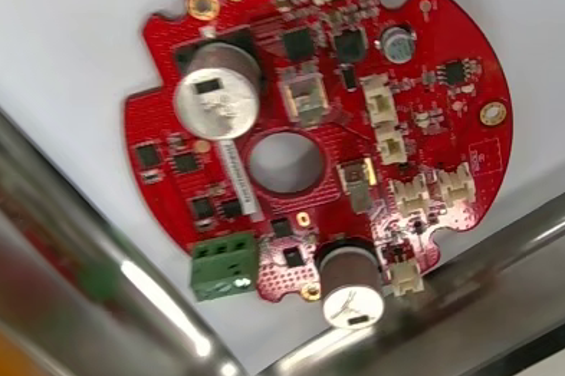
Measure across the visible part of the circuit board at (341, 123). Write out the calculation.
Real size ≈ 9.0 cm
Edge pixels: (125, 138), (511, 112)
Size in pixels = √((511 - 125)² + (138 - 112)²) = 387 px
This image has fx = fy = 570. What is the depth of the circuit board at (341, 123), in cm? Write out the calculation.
Distance from the camera = focal length · real size / size in pixels = 570 · 9.0 / 387 = 13.3 cm
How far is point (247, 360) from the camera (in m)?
0.173
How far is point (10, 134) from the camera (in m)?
0.128
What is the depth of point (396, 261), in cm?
15.3
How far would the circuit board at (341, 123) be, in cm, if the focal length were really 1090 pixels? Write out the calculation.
Distance from the camera = focal length · real size / size in pixels = 1090 · 9.0 / 387 = 25.3 cm
